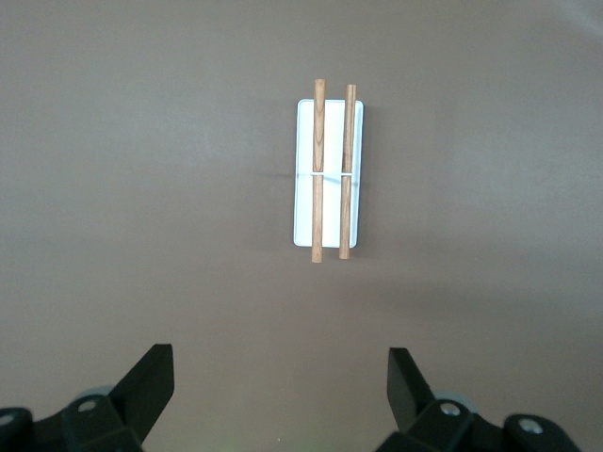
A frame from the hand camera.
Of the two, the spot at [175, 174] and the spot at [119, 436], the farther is the spot at [175, 174].
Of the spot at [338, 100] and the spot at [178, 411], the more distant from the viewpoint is the spot at [178, 411].
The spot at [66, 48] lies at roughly 60 cm from the camera.
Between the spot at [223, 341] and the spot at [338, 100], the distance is 46 cm.
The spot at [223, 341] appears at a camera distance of 66 cm.
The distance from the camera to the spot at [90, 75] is 61 cm.
